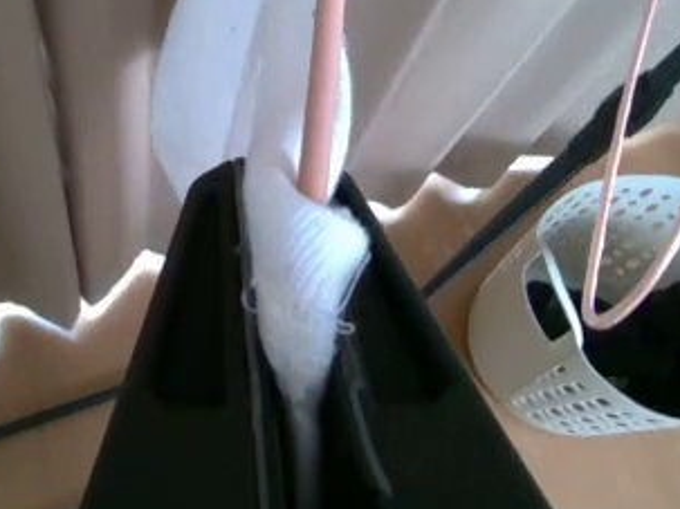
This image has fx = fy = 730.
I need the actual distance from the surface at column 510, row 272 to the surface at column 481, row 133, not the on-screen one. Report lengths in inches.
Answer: Roughly 9 in.
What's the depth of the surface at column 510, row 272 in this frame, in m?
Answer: Close to 1.20 m.
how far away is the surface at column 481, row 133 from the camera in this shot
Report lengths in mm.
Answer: The depth is 1142 mm.
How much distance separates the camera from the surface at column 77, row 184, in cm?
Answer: It's 81 cm away.
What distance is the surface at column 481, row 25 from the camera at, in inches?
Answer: Close to 32 in.
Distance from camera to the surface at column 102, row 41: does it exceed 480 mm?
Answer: Yes.
